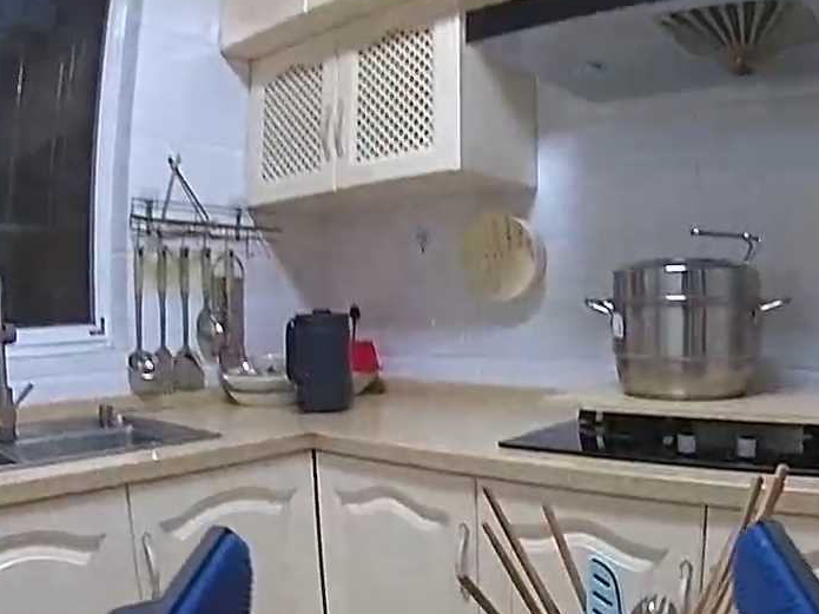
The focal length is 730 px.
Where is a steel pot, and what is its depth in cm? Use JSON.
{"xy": [682, 316], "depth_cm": 114.5}
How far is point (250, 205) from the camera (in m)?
1.80
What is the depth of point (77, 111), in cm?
146.3
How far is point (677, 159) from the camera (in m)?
1.48
